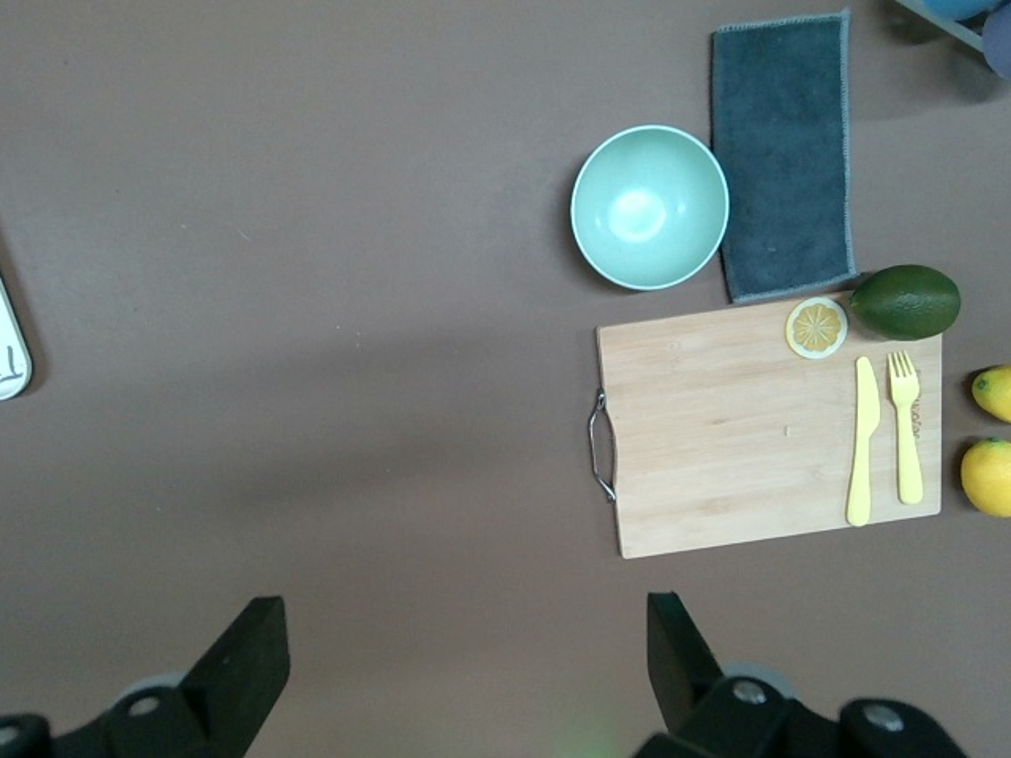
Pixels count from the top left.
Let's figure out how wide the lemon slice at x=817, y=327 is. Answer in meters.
0.059 meters

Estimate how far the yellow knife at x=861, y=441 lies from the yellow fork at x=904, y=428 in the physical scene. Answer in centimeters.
4.4 centimeters

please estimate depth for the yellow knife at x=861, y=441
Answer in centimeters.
59.7 centimeters

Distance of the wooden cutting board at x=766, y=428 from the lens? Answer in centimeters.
59.3 centimeters

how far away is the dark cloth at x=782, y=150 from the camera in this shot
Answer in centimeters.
55.0 centimeters

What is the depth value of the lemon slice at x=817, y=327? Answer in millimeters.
572 millimeters

